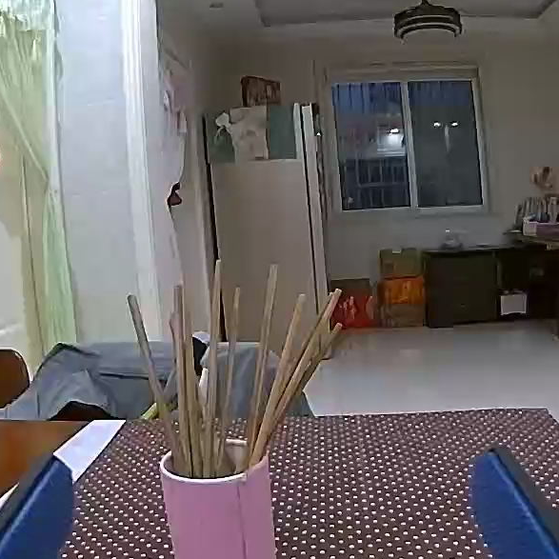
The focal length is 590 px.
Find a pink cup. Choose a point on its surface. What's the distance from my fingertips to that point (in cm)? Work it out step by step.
Where the fingertips would meet: pixel (271, 469), depth ≈ 12.9 cm
Pink cup: pixel (220, 519), depth ≈ 34.4 cm
Forward = object depth − fingertip depth = 34.4 − 12.9 = 21.5 cm
Right of the fingertips ≈ -2.9 cm
Down from the fingertips ≈ 9.4 cm
Total distance = √(forward² + right² + down²) = √(21.5² + (-2.9)² + 9.4²) = 23.6 cm
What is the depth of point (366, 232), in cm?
490.0
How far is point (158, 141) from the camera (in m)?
2.69
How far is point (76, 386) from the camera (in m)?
0.94
